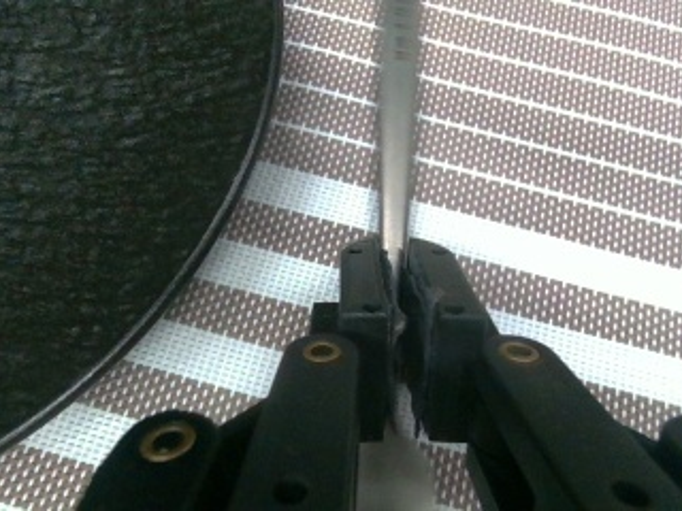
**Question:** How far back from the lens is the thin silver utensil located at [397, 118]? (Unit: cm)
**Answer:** 11 cm

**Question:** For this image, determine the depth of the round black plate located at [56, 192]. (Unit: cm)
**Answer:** 11 cm

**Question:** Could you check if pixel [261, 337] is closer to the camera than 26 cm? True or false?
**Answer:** true

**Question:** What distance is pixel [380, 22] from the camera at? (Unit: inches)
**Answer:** 5 in

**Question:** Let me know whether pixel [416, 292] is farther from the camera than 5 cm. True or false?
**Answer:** true

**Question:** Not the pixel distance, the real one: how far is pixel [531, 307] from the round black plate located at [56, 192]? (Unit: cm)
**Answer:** 11 cm

